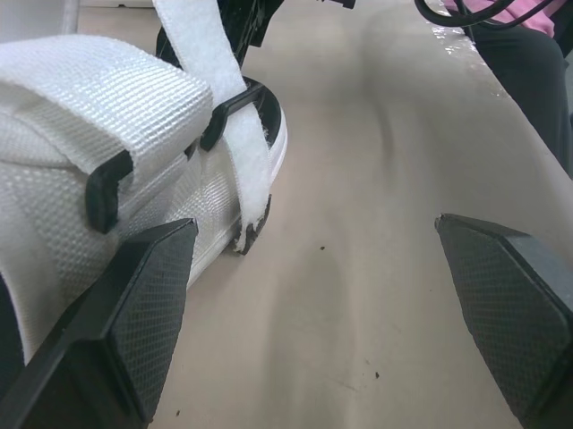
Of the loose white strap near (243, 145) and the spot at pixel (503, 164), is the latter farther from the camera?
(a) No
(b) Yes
(b) Yes

